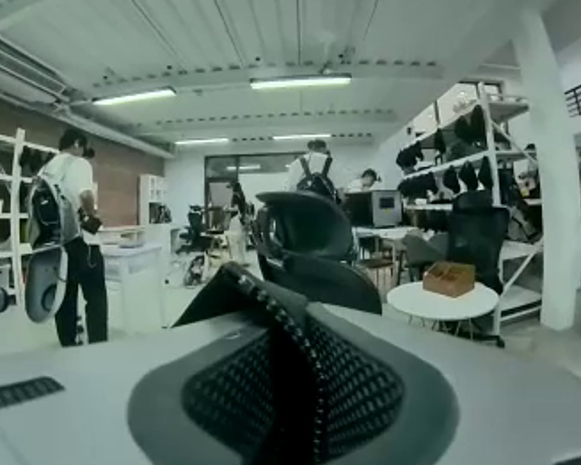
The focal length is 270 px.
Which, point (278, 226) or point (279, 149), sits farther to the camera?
point (279, 149)

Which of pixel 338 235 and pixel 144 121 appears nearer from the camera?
pixel 338 235

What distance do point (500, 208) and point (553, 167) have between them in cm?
65.6

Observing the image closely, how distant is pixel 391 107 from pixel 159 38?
404.5 centimetres

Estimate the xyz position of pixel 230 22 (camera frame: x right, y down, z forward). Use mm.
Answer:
(-639, -2032, 2102)

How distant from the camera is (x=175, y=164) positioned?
17.157ft

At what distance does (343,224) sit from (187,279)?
3.77m

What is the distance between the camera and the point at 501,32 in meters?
1.66

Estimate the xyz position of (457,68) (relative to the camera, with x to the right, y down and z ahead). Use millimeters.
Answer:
(2096, -1959, 2556)

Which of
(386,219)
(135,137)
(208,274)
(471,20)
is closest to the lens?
(471,20)

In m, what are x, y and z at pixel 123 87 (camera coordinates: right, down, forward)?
(-2.513, -1.997, 3.230)

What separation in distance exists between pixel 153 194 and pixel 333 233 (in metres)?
5.79

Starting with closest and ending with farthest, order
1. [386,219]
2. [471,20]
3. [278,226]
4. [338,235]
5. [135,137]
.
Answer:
[338,235] → [278,226] → [471,20] → [386,219] → [135,137]

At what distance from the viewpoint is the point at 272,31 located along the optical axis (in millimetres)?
2288

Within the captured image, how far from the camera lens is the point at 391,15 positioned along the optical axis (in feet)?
6.43

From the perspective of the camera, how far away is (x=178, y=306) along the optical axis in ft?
10.20

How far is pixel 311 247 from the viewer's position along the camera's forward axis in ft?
2.03

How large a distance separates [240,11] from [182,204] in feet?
13.93

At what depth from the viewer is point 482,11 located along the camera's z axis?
1.71 m

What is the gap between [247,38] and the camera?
2410 mm

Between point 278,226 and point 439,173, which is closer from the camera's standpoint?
point 278,226

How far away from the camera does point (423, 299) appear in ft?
3.84

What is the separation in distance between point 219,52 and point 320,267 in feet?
10.38
